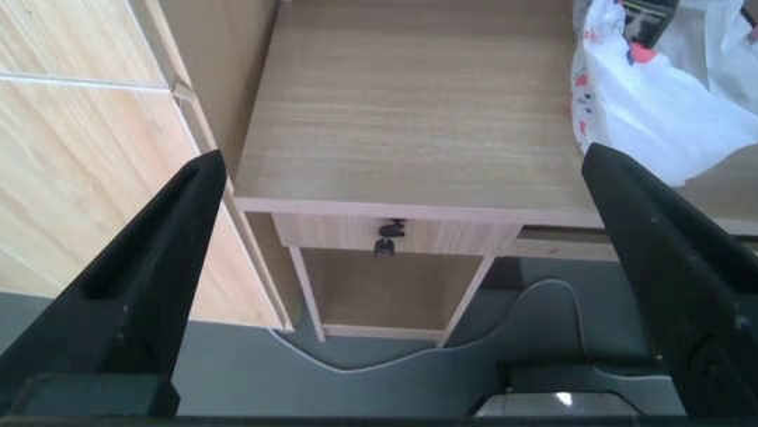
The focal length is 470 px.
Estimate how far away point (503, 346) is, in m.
1.100
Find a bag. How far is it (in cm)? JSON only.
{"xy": [685, 101], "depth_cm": 41.6}
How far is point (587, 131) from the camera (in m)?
0.488
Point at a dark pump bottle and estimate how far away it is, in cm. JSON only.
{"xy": [650, 0], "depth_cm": 51.5}
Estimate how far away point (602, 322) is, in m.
1.132
